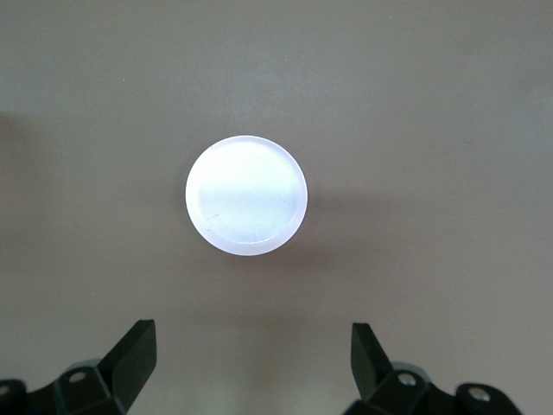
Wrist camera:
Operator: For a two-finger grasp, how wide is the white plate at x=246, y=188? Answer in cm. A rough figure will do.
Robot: 19
